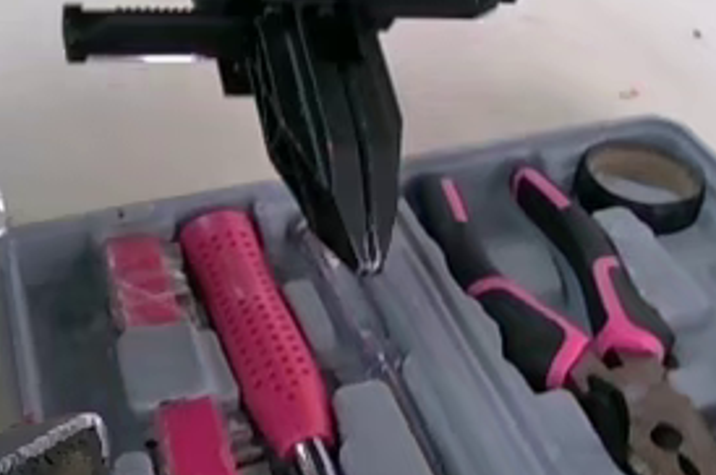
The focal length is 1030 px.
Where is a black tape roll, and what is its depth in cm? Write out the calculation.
Pixel: (644, 173)
Endpoints: (578, 162), (701, 206)
Size in pixels = √((701 - 578)² + (206 - 162)²) = 131 px
True size ≈ 4.3 cm
Distance from the camera = focal length × true size / size in pixels = 1030 × 4.3 / 131 = 33.8 cm
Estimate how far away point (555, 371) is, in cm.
27.9
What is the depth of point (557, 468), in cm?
25.2
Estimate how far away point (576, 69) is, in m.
0.423
